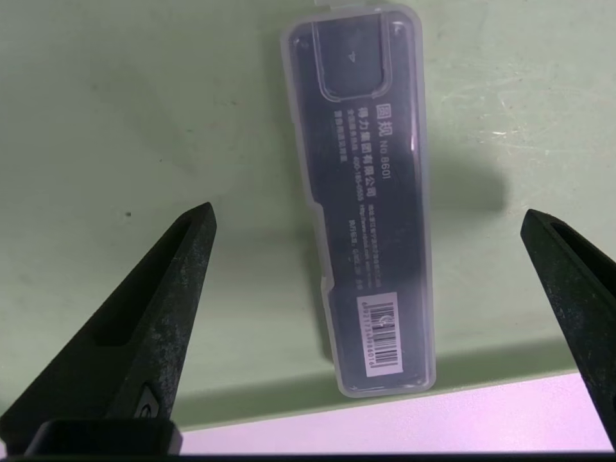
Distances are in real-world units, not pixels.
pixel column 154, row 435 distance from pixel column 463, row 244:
0.11 meters.
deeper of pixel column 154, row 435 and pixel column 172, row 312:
Pixel column 172, row 312.
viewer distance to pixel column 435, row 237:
0.14 meters.
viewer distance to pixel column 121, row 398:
0.07 meters.
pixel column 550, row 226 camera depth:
0.11 meters.
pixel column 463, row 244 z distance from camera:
0.14 meters.
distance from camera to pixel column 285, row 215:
0.14 meters.
